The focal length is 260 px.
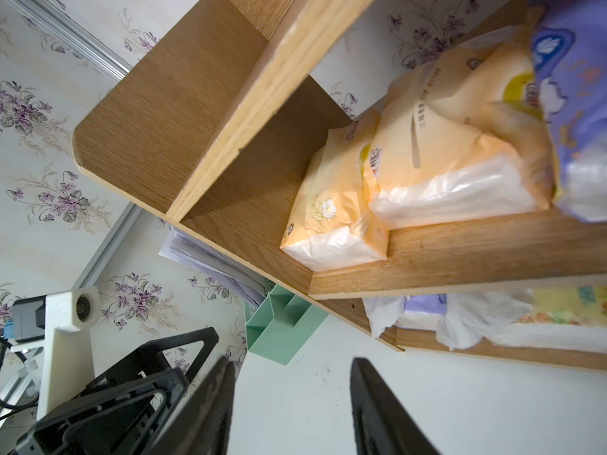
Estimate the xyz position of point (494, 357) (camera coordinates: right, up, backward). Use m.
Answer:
(0.180, -0.116, -0.257)

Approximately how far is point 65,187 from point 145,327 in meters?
0.337

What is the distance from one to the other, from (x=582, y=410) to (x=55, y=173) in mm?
840

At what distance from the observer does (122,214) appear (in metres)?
0.559

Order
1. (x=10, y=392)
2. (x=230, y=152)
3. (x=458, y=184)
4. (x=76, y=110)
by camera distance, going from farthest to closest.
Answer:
(x=76, y=110), (x=10, y=392), (x=458, y=184), (x=230, y=152)

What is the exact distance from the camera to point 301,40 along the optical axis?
0.074m

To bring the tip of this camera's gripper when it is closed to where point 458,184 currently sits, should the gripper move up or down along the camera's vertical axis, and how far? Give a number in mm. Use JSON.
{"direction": "up", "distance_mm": 73}

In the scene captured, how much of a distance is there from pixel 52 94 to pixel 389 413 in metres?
0.806

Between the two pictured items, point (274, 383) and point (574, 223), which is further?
point (274, 383)

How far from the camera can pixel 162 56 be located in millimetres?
223

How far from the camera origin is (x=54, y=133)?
0.518 metres

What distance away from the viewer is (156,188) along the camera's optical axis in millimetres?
195

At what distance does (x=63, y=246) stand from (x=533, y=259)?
2.362 ft

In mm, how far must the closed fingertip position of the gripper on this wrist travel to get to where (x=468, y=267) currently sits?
124

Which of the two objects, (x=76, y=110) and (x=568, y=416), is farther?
(x=76, y=110)

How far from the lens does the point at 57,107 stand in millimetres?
529

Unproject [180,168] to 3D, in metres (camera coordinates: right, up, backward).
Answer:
(-0.106, 0.047, -0.211)

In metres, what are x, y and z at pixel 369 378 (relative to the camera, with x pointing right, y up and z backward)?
(0.020, -0.043, -0.080)

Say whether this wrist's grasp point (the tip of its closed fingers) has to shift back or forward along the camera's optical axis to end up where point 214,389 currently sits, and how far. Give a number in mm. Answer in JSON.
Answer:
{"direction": "back", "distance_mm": 20}

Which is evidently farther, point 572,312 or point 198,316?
point 198,316

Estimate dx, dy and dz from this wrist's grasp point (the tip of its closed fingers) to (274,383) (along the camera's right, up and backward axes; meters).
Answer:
(-0.049, -0.225, -0.387)

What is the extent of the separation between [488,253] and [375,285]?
0.075 meters

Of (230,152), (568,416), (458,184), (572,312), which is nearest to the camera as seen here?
(230,152)

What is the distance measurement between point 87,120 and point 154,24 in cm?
46.8

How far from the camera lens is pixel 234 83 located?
0.869ft

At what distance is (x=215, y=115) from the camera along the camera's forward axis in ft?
0.796

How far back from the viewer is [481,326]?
213 mm
